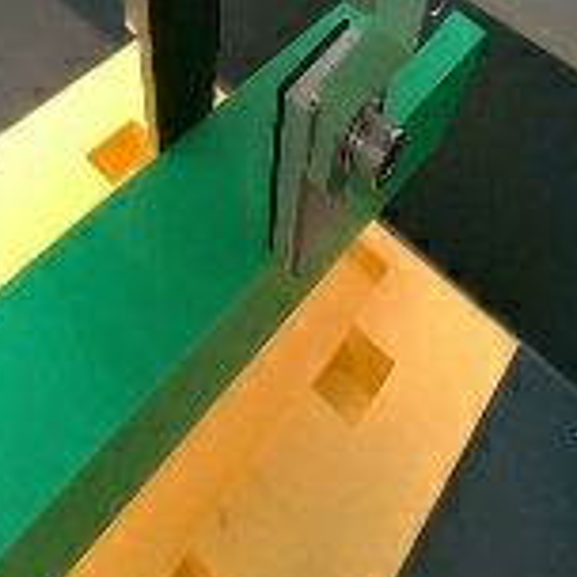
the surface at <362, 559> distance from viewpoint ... 21 cm
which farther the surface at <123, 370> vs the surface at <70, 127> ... The surface at <70, 127>
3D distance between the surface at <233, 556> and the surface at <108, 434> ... 10 cm
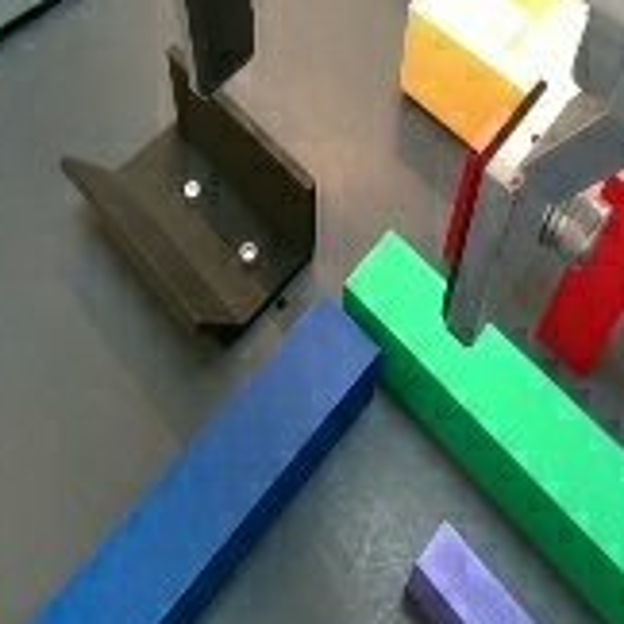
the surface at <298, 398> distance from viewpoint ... 28 cm
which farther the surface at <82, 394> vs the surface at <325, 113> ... The surface at <325, 113>
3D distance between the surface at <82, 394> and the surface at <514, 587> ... 23 cm
